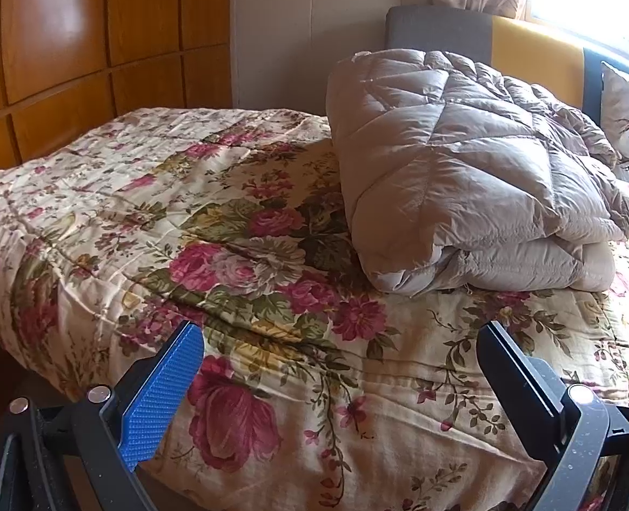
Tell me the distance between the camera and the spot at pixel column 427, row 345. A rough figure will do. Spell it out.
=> twenty centimetres
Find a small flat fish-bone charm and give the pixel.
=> not in frame
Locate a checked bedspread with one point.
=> not in the image
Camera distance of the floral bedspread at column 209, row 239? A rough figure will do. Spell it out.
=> thirty centimetres
